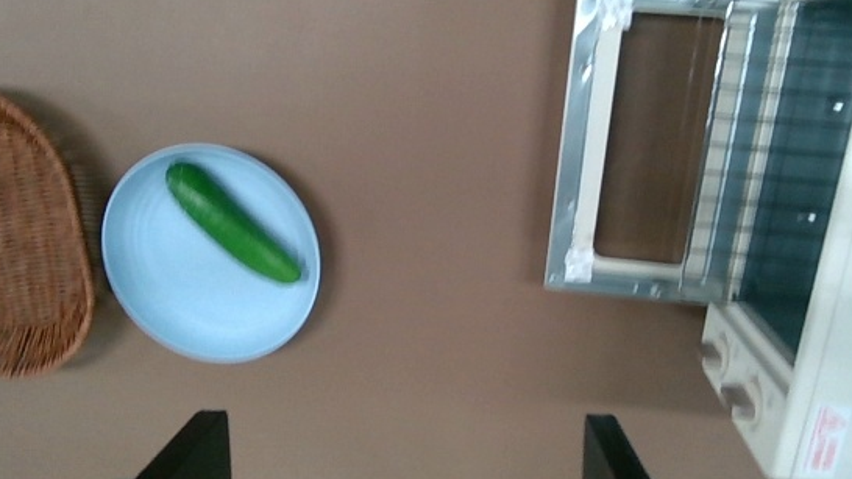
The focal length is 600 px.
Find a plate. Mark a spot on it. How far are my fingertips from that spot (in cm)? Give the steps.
Where the fingertips would meet: pixel (418, 415), depth ≈ 15.5 cm
Plate: pixel (208, 308), depth ≈ 63.5 cm
Ahead = object depth - fingertip depth = 63.5 - 15.5 = 48.0 cm
Right of the fingertips ≈ -25.3 cm
Down from the fingertips ≈ 5.2 cm
Straight-line distance = √(ahead² + right² + down²) = √(48.0² + (-25.3)² + 5.2²) = 54.5 cm
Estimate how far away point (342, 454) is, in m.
0.68
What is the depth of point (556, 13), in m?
0.54
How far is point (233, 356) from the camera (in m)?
0.63
